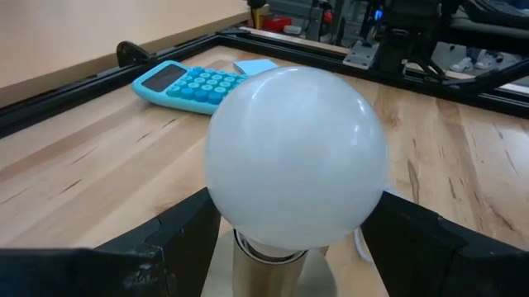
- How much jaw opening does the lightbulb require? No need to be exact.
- approximately 6 cm
